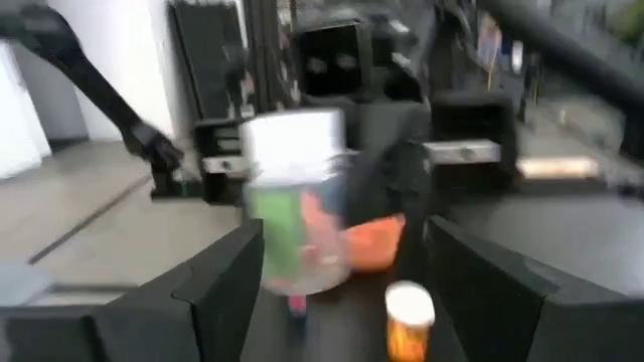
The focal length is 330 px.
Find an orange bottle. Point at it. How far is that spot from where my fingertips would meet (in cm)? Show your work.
Where the fingertips would meet: pixel (350, 236), depth ≈ 10.9 cm
Orange bottle: pixel (409, 317), depth ≈ 30.2 cm
Ahead = object depth − fingertip depth = 30.2 − 10.9 = 19.3 cm
Right of the fingertips ≈ 7.3 cm
Down from the fingertips ≈ 10.8 cm
Distance = √(ahead² + right² + down²) = √(19.3² + 7.3² + 10.8²) = 23.3 cm
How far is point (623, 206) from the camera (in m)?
0.600
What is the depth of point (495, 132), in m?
0.168
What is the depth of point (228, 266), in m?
0.074
